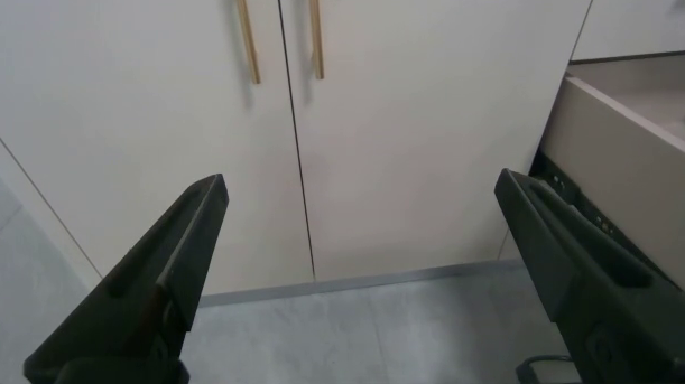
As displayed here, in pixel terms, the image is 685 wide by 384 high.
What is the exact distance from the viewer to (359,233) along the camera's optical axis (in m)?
0.69

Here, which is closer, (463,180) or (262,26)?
(262,26)

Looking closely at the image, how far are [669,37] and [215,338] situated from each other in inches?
37.22

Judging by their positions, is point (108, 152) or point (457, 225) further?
point (457, 225)

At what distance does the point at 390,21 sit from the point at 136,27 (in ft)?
0.97

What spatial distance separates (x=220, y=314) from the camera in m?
0.83

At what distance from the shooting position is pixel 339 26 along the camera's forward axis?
0.45m

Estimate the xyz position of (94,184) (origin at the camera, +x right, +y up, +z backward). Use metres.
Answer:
(-0.359, 0.012, -0.527)

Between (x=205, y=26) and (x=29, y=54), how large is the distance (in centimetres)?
19.7

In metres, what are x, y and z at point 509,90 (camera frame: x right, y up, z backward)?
(0.244, 0.150, -0.552)

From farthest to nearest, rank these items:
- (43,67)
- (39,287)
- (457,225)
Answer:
1. (457,225)
2. (39,287)
3. (43,67)

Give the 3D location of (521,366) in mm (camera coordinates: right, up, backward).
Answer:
(354, -346, -732)

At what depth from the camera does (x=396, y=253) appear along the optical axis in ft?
2.45

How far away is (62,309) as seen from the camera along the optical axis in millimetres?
604

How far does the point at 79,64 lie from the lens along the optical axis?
427 mm

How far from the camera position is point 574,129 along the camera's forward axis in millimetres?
567

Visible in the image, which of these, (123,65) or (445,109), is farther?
(445,109)

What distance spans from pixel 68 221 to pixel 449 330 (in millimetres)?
737

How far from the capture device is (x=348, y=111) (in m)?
0.53

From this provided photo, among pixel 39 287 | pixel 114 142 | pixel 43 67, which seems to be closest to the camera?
pixel 43 67

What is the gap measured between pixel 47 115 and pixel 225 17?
0.26 m

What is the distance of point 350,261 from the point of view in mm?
741

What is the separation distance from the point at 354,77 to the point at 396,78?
58 mm
